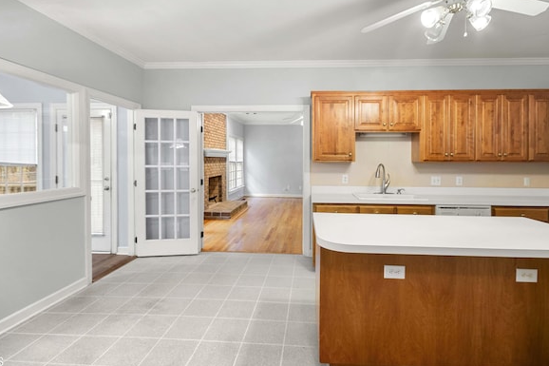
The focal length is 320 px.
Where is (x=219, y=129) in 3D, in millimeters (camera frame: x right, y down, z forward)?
(-1447, -1414, 8446)

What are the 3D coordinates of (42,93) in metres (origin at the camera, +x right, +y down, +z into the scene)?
(-2.55, -0.98, 3.50)

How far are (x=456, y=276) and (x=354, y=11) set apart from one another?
231 cm

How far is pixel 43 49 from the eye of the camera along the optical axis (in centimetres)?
278

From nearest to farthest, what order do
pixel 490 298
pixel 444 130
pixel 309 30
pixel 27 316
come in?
pixel 490 298, pixel 27 316, pixel 309 30, pixel 444 130

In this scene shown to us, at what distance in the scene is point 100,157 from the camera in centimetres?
448

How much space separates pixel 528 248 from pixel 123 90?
4.23 m

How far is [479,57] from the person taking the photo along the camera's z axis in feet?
13.0

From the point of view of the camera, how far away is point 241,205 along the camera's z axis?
8.14m

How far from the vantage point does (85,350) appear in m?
2.22

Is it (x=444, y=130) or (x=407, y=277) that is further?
(x=444, y=130)

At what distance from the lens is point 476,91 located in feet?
12.4

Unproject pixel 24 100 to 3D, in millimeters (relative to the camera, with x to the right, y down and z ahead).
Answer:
(-2705, -895, 3449)

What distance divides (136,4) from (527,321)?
3.61 metres

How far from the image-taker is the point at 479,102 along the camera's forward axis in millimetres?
3774

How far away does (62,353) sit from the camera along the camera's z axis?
7.19 feet

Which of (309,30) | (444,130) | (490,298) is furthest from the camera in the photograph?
(444,130)

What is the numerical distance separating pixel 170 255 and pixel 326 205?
2.27 m

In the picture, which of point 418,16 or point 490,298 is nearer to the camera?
point 490,298

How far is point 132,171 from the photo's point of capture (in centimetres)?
426

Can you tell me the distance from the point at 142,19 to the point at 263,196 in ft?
26.8

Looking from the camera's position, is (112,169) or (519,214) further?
(112,169)

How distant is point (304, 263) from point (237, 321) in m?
1.60
